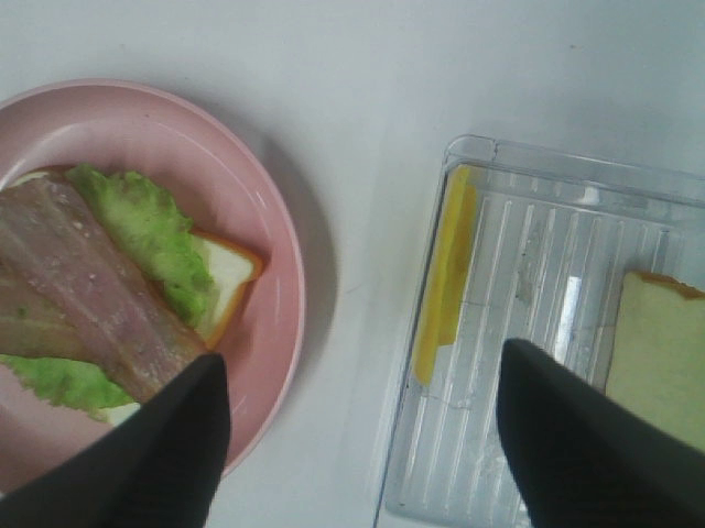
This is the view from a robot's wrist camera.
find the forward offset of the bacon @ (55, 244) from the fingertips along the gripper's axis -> The bacon @ (55, 244) is 14.6 cm ahead.
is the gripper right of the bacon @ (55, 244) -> yes
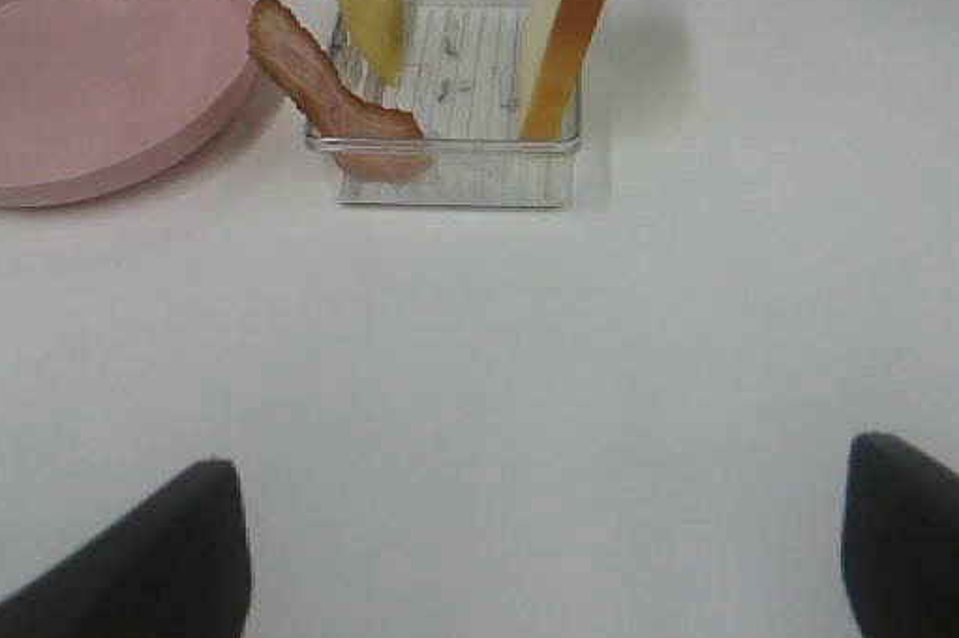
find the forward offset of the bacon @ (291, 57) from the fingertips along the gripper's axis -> The bacon @ (291, 57) is 34.3 cm ahead.
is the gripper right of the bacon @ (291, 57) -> yes
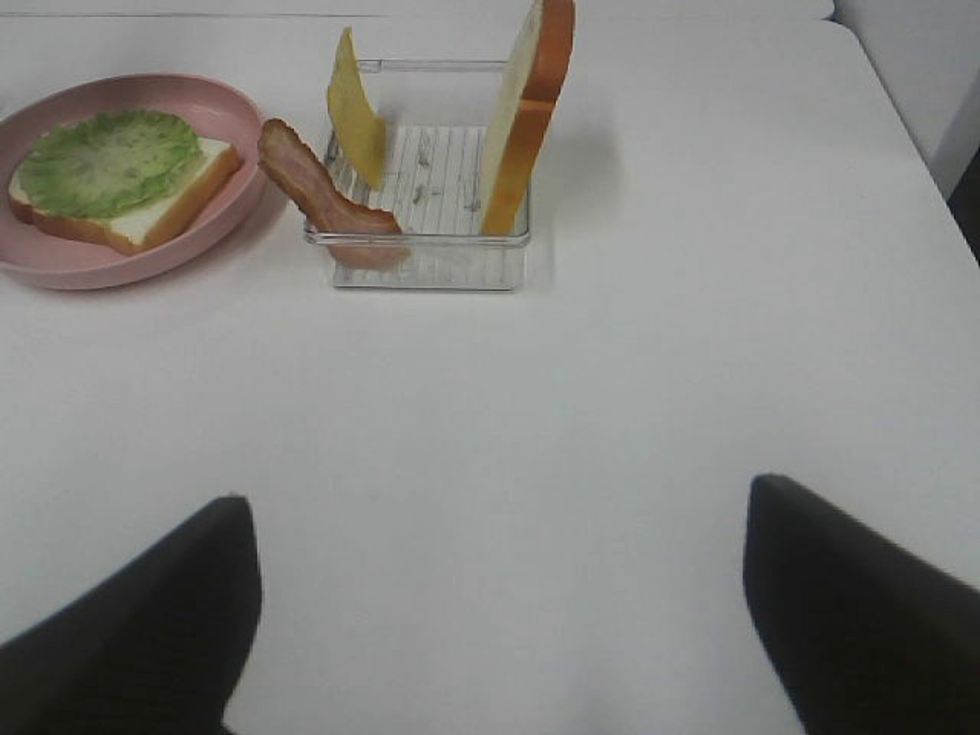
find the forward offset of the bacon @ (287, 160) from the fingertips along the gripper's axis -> The bacon @ (287, 160) is 34.0 cm ahead.
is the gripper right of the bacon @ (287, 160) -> yes
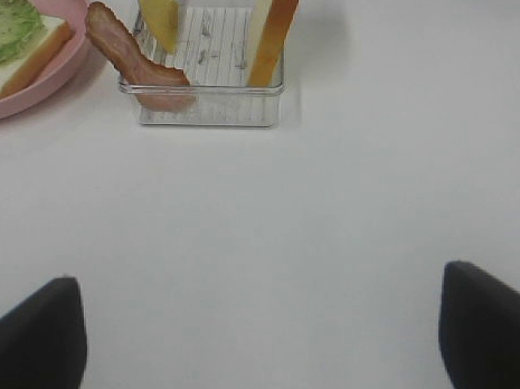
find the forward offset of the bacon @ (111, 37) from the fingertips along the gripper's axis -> The bacon @ (111, 37) is 34.2 cm ahead.
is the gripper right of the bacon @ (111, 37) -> yes
